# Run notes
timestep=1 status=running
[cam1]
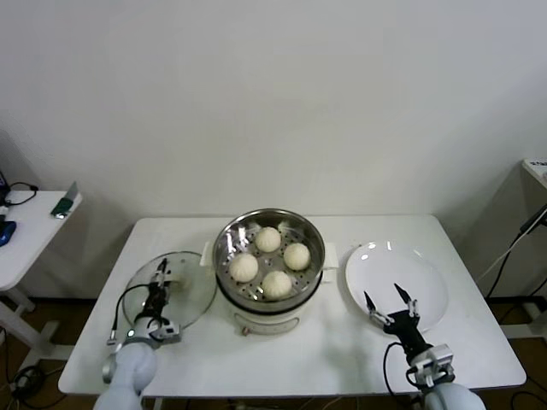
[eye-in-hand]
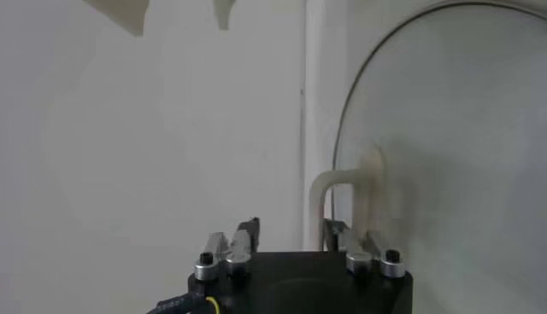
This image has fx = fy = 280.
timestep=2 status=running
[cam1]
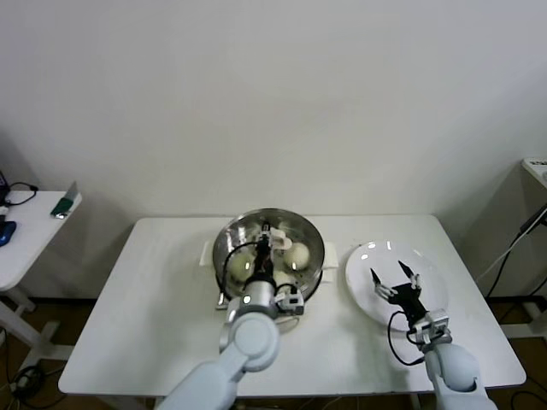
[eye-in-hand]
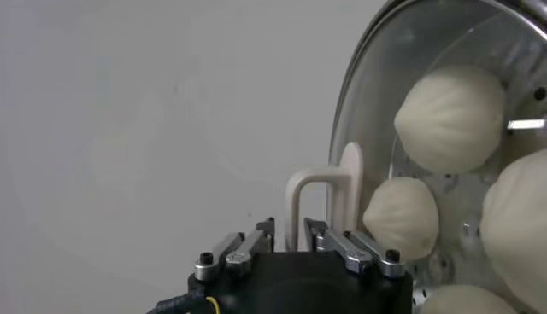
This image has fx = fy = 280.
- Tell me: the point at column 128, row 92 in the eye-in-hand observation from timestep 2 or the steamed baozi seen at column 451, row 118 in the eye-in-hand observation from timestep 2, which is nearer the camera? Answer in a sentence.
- In the comparison between the point at column 128, row 92 in the eye-in-hand observation from timestep 2 and the steamed baozi seen at column 451, row 118 in the eye-in-hand observation from timestep 2, the closer to the camera is the steamed baozi seen at column 451, row 118 in the eye-in-hand observation from timestep 2.
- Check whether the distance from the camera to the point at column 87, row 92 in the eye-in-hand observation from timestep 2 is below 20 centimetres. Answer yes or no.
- No.
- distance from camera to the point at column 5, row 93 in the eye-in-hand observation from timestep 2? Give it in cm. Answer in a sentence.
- The distance from the camera to the point at column 5, row 93 in the eye-in-hand observation from timestep 2 is 48.8 centimetres.
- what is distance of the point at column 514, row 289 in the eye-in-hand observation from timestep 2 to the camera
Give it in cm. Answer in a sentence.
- From where the picture was taken, the point at column 514, row 289 in the eye-in-hand observation from timestep 2 is about 12.1 centimetres away.
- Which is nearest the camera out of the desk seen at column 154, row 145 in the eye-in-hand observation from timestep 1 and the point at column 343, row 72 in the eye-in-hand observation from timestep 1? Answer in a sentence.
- Depth-wise, of the desk seen at column 154, row 145 in the eye-in-hand observation from timestep 1 and the point at column 343, row 72 in the eye-in-hand observation from timestep 1, the nearer is the point at column 343, row 72 in the eye-in-hand observation from timestep 1.
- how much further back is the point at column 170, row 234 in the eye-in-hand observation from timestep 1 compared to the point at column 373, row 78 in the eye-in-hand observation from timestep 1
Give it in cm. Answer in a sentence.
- The depth gap between the point at column 373, row 78 in the eye-in-hand observation from timestep 1 and the farther point at column 170, row 234 in the eye-in-hand observation from timestep 1 is 26.3 centimetres.
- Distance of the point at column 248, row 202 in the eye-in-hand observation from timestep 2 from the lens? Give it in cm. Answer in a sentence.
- The point at column 248, row 202 in the eye-in-hand observation from timestep 2 sits 51.2 centimetres from the camera.
